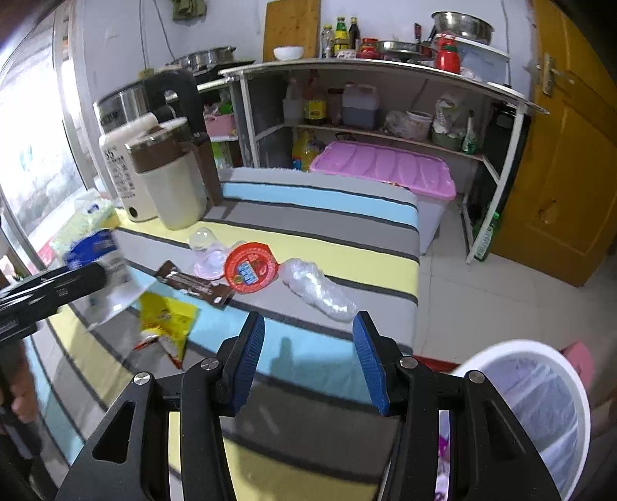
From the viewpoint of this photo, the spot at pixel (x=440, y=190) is 67.8 centimeters away.
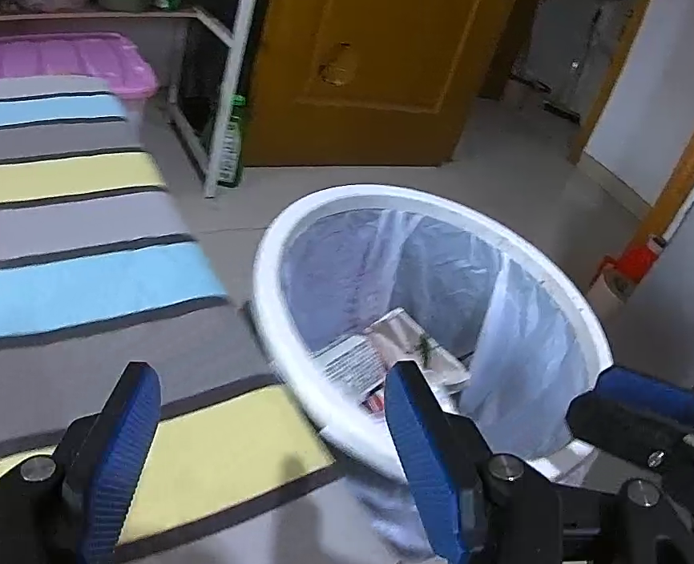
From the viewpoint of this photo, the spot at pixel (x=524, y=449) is 30.6 centimeters away.
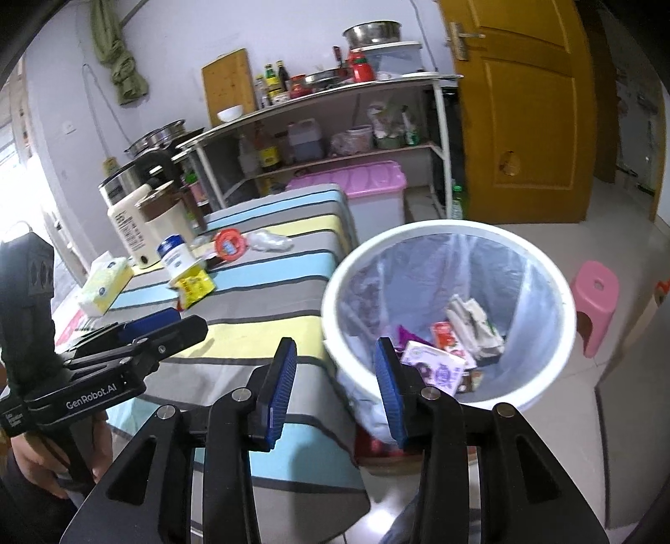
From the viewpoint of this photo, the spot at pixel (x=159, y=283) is 38.1 centimeters away.
